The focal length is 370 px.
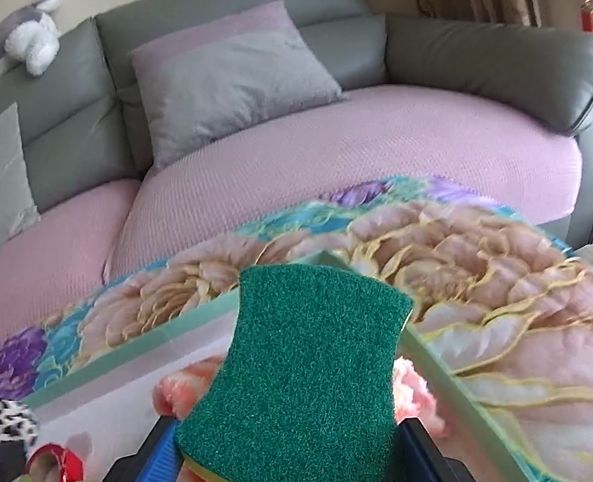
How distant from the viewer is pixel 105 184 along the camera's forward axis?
0.847m

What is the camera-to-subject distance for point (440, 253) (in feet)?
0.845

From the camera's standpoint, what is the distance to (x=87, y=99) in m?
0.862

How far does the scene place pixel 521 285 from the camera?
0.673 ft

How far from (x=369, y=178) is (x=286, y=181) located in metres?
0.104

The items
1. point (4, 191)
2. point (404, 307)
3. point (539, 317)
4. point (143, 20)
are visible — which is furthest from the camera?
point (143, 20)

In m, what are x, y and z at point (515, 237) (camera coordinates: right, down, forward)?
(0.169, -0.011, 0.254)

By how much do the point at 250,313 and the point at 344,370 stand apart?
0.134 ft

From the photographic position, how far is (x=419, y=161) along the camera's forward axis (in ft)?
1.517

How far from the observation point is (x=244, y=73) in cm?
71.0

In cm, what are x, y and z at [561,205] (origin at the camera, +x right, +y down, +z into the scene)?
(47.1, -9.3, 54.3)

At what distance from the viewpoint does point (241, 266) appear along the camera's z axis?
321 mm

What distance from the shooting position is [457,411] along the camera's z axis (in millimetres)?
142

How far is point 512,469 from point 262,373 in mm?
108

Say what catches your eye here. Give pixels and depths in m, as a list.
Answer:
- pink-white fluffy cloth [183, 392]: 0.128 m

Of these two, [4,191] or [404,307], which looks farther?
[4,191]

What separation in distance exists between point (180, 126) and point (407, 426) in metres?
0.711
